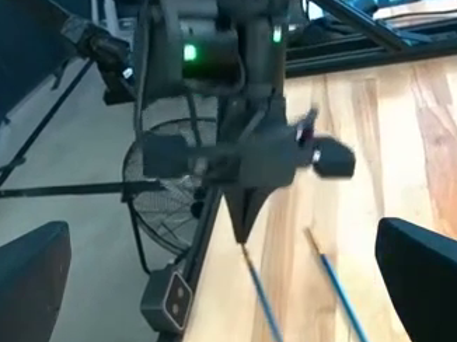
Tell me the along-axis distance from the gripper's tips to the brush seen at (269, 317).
25.5cm.
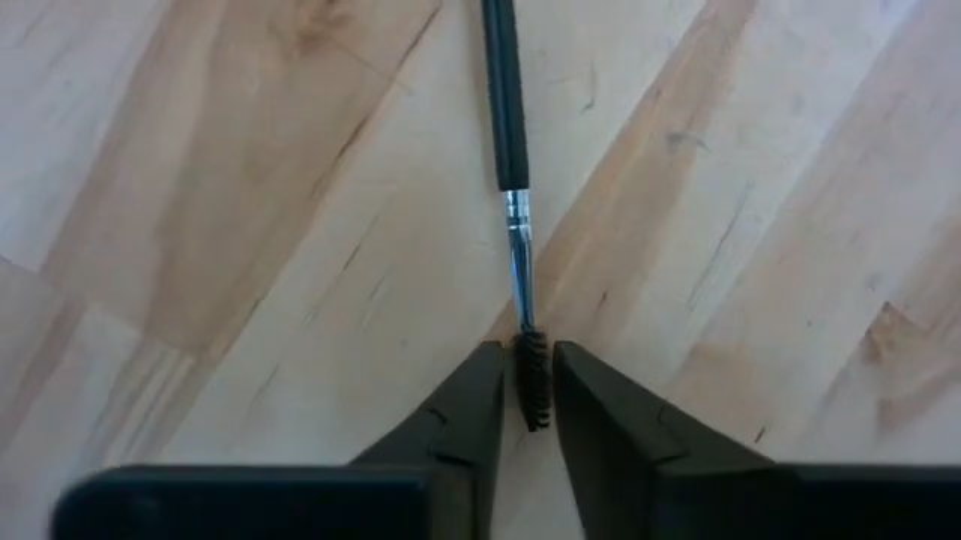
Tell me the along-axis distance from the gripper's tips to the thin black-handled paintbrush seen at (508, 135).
0.7cm.
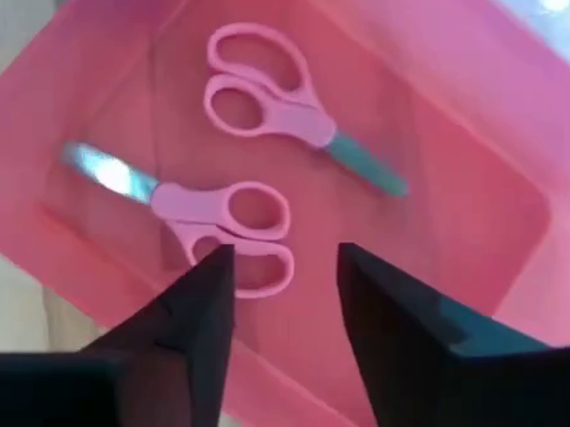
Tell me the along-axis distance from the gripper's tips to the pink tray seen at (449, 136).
13.3cm.
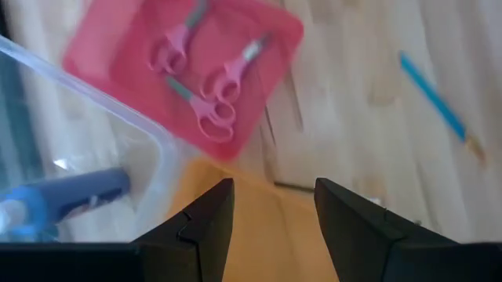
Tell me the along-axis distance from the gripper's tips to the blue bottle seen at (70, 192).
14.3cm.
